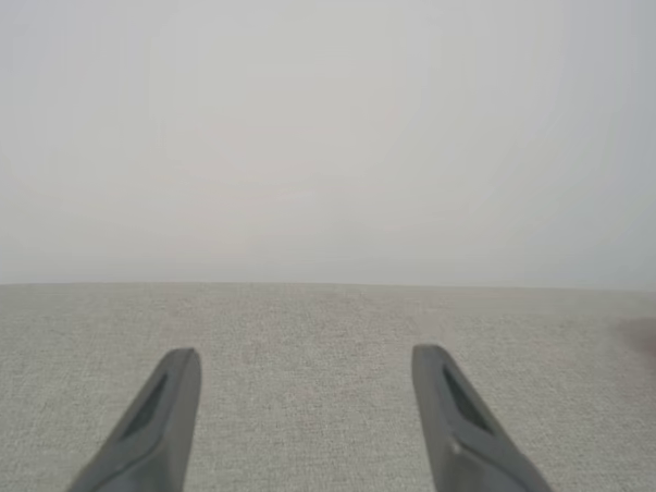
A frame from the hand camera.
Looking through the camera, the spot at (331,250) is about 67.3 centimeters away.
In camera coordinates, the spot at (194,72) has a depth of 56.3 centimeters.
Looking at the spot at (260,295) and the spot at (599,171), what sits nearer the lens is the spot at (260,295).
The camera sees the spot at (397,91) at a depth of 60.7 centimeters.
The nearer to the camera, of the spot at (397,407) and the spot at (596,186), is the spot at (397,407).
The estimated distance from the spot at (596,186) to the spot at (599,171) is 2.0 centimeters.
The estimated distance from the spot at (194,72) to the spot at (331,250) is 26.1 centimeters.
